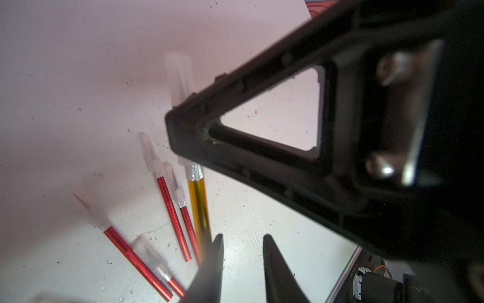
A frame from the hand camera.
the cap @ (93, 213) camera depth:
16.0 cm
